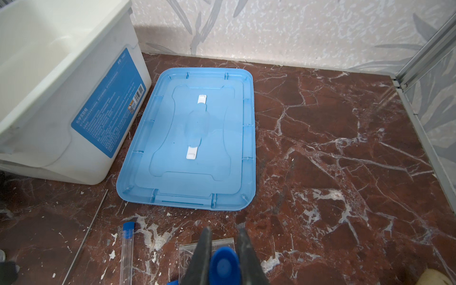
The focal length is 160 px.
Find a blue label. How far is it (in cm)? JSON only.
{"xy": [108, 103], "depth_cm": 28.8}
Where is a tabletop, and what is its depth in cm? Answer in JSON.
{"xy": [346, 124], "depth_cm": 34.7}
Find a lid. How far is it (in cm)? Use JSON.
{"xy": [192, 138], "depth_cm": 33.8}
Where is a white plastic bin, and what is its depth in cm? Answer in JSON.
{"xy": [37, 152], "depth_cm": 19.0}
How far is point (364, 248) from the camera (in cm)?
23.8
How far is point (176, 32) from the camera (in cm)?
48.9
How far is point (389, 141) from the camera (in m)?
0.322
